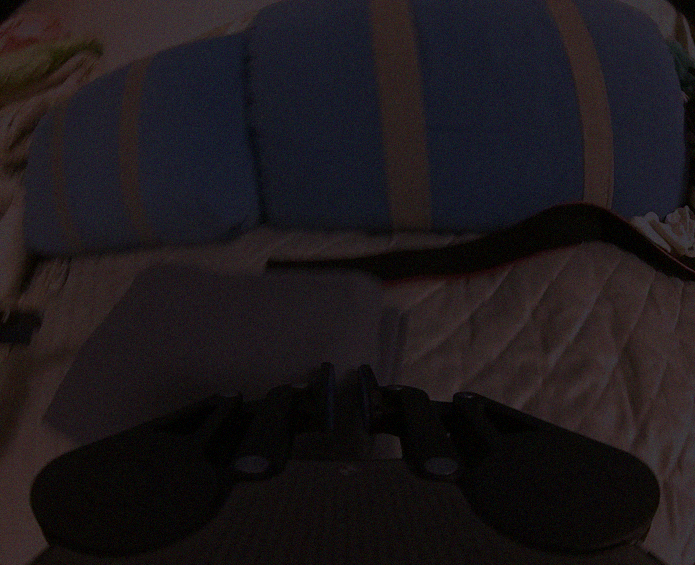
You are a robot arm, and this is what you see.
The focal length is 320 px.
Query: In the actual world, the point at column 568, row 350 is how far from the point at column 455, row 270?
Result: 127 mm.
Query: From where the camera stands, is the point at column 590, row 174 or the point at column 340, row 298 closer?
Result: The point at column 340, row 298.
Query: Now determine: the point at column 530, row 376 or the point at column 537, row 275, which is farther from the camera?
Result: The point at column 537, row 275.
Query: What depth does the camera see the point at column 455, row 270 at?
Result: 285 mm.
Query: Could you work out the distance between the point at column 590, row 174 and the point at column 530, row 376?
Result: 229 mm.
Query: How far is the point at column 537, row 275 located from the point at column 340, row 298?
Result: 177 mm.
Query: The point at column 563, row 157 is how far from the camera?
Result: 253 mm.
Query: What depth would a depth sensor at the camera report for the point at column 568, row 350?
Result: 194 mm.
